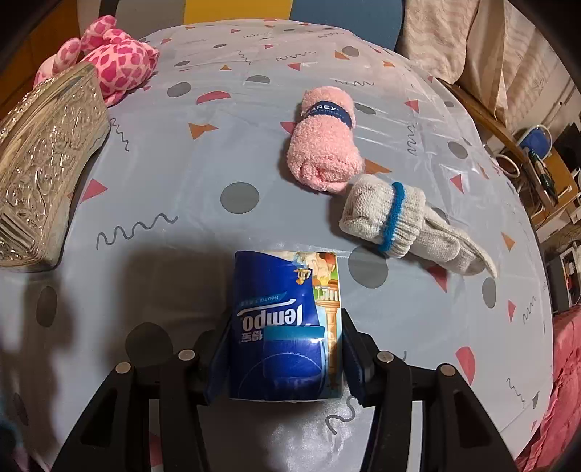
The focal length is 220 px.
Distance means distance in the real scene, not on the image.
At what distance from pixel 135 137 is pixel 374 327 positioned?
258mm

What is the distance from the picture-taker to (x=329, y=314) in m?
0.10

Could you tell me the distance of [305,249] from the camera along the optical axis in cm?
14.0

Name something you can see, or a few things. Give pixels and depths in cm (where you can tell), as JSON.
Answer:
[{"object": "rolled pink fuzzy sock", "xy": [322, 145], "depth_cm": 13.6}, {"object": "blue Tempo tissue pack", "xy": [286, 320], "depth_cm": 9.2}, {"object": "patterned tablecloth", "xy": [217, 153], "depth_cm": 16.2}, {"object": "blue band", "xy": [392, 217]}, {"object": "pink spotted plush", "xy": [116, 61]}]

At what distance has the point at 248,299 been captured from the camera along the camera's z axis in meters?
0.10

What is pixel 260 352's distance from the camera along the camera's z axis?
8.6 cm

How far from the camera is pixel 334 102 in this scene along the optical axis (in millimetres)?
159

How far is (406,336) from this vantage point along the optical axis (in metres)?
0.12

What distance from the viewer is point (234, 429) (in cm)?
8.9

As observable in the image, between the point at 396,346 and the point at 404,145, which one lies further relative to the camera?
the point at 404,145

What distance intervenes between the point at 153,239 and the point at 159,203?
0.093 feet

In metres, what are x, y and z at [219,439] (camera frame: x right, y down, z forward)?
(-0.035, 0.099, 0.084)

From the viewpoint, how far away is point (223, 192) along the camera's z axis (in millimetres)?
148

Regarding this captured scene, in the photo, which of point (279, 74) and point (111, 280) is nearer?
point (111, 280)

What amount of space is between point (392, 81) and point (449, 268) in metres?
0.30

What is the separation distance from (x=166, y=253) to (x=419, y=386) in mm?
148

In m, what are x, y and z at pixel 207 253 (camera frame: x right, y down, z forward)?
(-0.047, 0.000, 0.129)

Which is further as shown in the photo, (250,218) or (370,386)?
(250,218)
